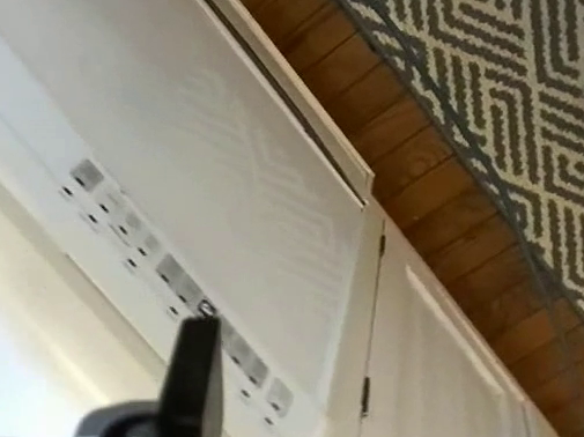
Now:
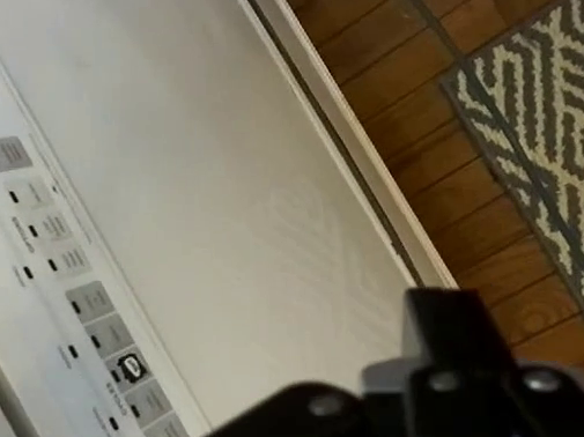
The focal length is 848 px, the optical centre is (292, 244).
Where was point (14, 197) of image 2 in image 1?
[104, 208]
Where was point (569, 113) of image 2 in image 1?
out of view
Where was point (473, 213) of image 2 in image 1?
[358, 81]
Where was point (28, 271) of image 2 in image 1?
[131, 262]
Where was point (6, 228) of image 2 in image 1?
[109, 234]
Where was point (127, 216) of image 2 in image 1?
[161, 192]
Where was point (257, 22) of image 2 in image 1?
out of view
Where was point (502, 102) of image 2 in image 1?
out of view
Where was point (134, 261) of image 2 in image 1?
[178, 227]
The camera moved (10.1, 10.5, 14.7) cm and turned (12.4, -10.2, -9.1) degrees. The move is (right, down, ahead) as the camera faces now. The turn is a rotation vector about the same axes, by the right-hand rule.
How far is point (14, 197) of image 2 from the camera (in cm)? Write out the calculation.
Match in image 1: (104, 208)
Lens distortion: small
With the camera's turn undone = (104, 208) rotated by (-12.4, 10.2, 9.1) degrees = (250, 374)
Shift in x = 250 − 14 = 236 px
Pixels from centre = 250 − 292 = -42 px
Depth = (focal length × move right − pixels from centre × move ahead) / shift = (848 × 10.1 − (-42) × 14.7) / 236 = (8564.8 − (-617.4)) / 236 = 9182.2 / 236 = 38.9 cm
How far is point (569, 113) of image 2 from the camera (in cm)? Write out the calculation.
Match in image 1: out of view, so can't triangulate
Depth by eye ≈ 101.7 cm
